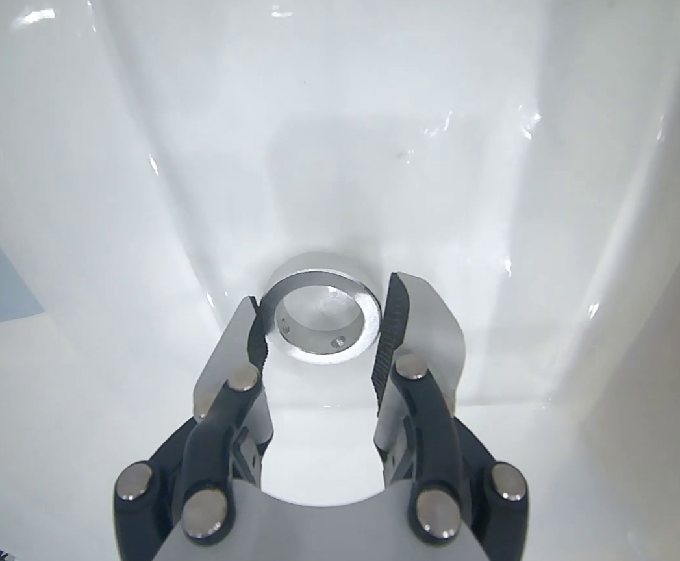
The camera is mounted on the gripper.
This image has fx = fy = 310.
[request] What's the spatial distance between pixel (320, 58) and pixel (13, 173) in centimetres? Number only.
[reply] 13
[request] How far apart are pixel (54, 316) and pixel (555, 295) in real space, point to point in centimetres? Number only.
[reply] 25
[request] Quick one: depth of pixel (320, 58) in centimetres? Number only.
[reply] 9
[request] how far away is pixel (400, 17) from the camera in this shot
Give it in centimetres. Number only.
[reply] 9
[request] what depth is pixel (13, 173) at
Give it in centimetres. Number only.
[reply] 11
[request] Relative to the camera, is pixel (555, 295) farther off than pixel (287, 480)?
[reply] No
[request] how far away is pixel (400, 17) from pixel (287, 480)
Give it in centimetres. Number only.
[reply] 28
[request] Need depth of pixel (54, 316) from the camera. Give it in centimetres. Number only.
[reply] 15
